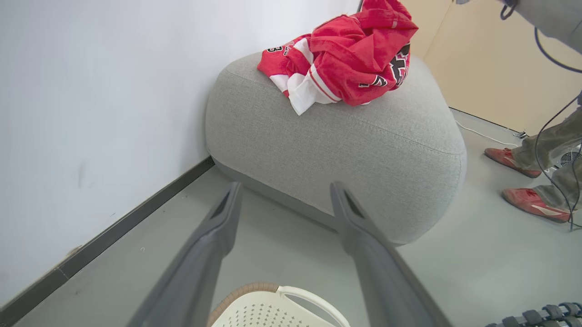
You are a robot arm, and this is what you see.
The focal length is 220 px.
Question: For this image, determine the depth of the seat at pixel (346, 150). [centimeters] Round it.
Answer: 41 centimeters

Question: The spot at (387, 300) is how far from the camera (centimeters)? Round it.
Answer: 6 centimeters

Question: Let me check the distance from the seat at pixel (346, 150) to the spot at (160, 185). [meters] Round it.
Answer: 0.43 meters

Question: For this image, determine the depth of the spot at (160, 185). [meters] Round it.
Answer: 0.53 meters

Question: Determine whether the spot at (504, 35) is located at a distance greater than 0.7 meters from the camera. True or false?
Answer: True

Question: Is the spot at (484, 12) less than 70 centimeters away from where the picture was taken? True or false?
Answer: False

